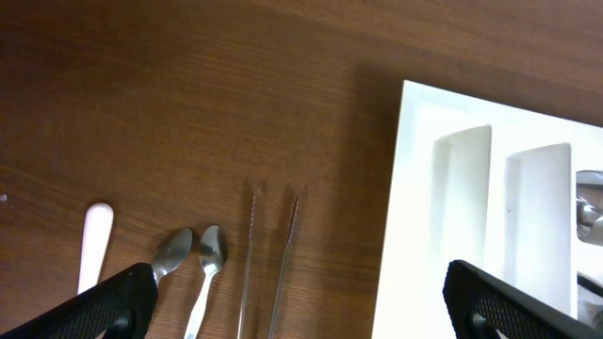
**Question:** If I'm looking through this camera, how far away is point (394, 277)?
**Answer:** 24.3 cm

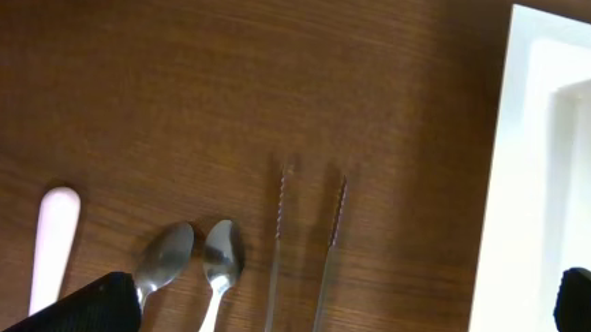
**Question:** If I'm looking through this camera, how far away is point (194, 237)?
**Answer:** 29.5 cm

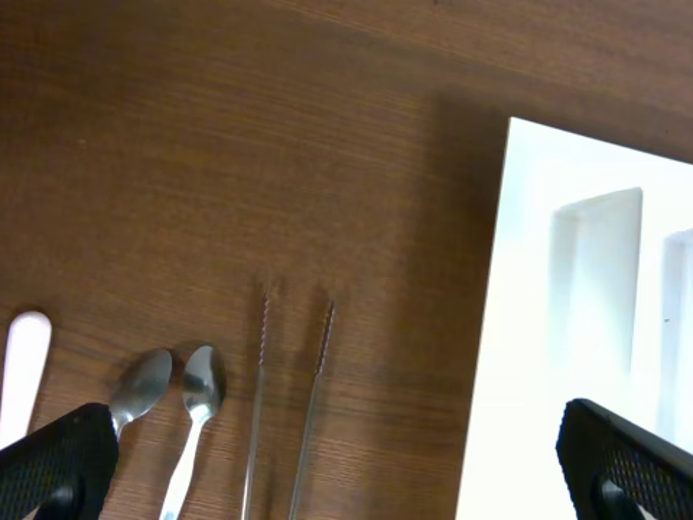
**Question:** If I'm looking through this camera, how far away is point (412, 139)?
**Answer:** 33.0 cm

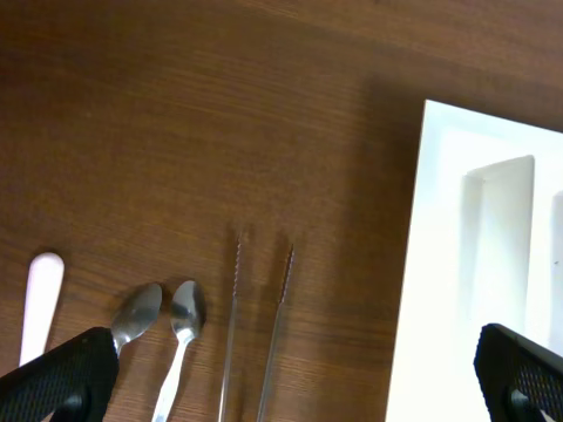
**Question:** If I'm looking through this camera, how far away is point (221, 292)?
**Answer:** 28.9 cm

